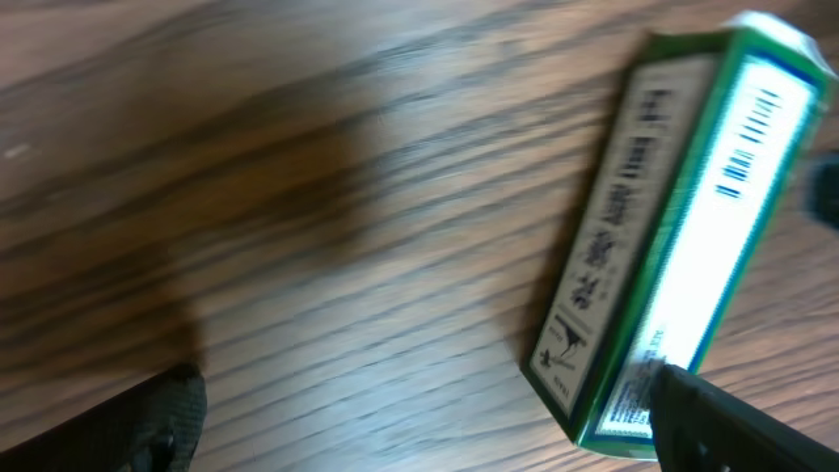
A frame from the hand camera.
Input: Where do I need to move, side to side and up and down, to be pointing at the slim green box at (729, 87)?
Output: right 6.1 cm / up 6.2 cm
Input: depth of the slim green box
Output: 8.2 cm
